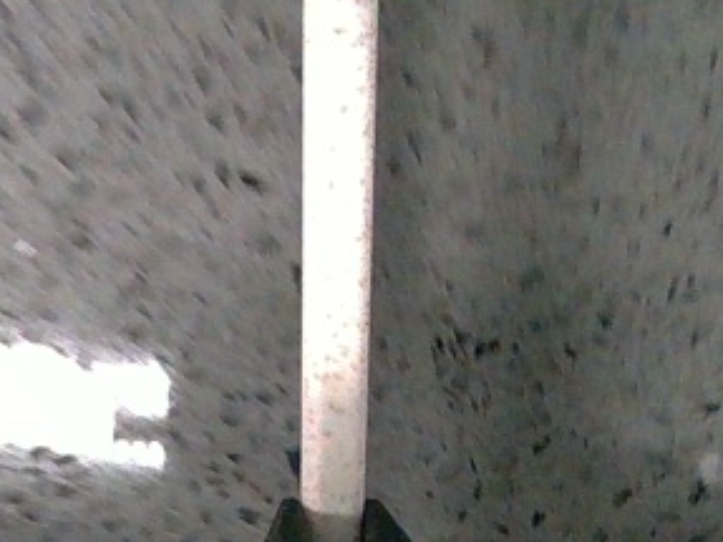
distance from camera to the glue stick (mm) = glue stick not found
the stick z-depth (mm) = 93
